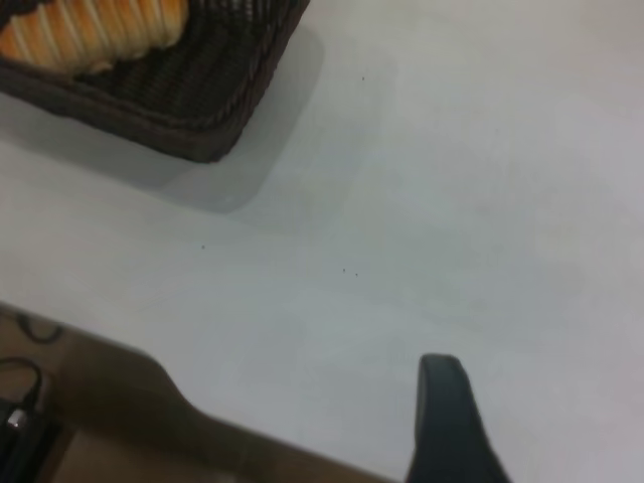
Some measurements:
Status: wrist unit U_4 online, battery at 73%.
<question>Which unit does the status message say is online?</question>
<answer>U_4</answer>
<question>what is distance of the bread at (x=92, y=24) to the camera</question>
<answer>474 millimetres</answer>
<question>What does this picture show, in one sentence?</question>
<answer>It shows a mostly empty white surface with part of a dark woven basket holding a bread-like item in the corner and a dark gripper finger at the bottom.</answer>
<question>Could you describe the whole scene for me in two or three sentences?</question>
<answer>A pale, mostly bare surface fills most of the view, with a few tiny dark specks on it. At the top left is a dark brown woven basket holding a golden-brown, ridged item that looks like bread. A dark gripper finger reaches in from the bottom, and a brown area with some black cable-like loops shows past the surface's edge at the lower left.</answer>
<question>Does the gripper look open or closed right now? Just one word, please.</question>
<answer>Unclear</answer>
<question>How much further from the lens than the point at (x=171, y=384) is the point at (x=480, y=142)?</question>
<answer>76 millimetres</answer>
